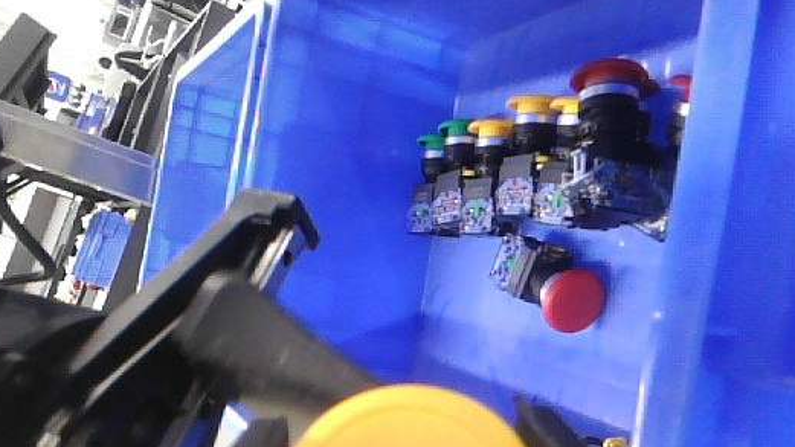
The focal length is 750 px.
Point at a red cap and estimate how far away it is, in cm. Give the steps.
Pixel: (572, 299)
Edge pixels: (540, 300), (605, 300)
Span in pixels = 605 - 540 = 65 px
True span ~ 3.5 cm
Distance = focal length * true span / span in pixels = 750 * 3.5 / 65 = 40.4 cm
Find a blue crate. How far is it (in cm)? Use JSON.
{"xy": [733, 353], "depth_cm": 17.4}
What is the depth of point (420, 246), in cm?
60.7
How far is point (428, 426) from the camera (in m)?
0.094
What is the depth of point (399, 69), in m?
0.588
